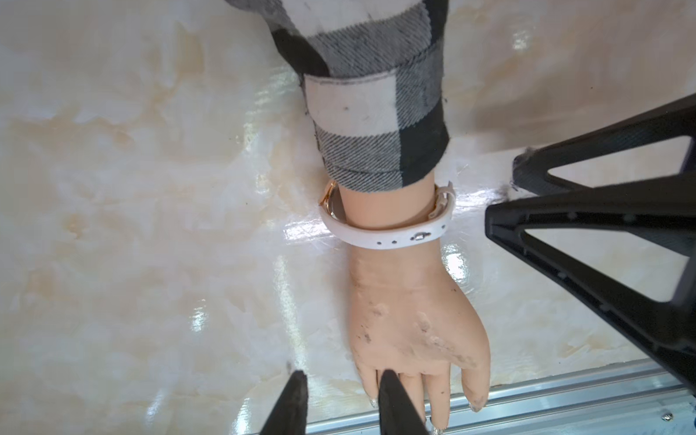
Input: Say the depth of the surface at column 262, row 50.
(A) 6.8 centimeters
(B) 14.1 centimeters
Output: B
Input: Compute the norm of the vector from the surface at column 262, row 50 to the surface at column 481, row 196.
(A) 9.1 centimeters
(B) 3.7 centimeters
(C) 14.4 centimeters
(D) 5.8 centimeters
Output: C
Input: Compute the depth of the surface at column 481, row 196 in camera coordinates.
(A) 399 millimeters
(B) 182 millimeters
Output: B
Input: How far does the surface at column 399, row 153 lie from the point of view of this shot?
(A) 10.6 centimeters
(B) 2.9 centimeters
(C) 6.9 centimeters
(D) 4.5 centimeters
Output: A
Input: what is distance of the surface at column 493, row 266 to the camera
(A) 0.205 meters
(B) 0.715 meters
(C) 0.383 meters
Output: A
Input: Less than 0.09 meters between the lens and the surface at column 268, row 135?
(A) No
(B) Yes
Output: A
